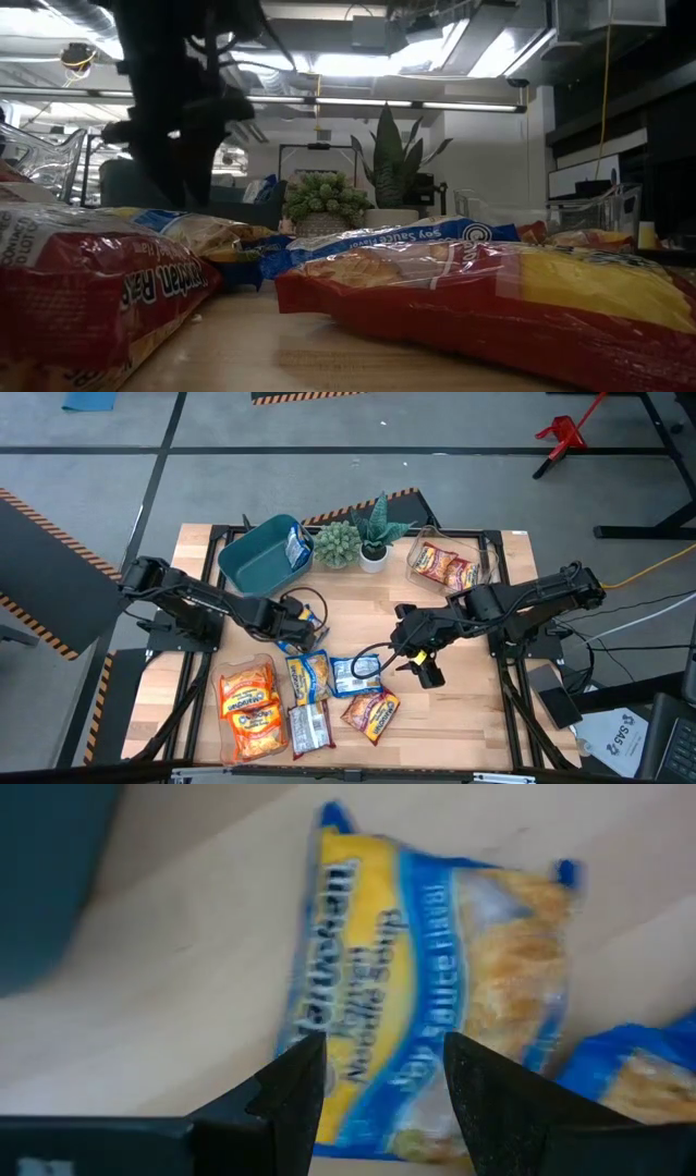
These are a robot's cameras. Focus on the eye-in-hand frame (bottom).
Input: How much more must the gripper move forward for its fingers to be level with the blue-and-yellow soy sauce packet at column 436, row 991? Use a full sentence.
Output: The gripper's remaining advance to be level with the blue-and-yellow soy sauce packet at column 436, row 991 is 1.3 in.
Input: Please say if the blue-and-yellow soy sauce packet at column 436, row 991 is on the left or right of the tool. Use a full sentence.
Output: Measured against the claw, the blue-and-yellow soy sauce packet at column 436, row 991 lies right.
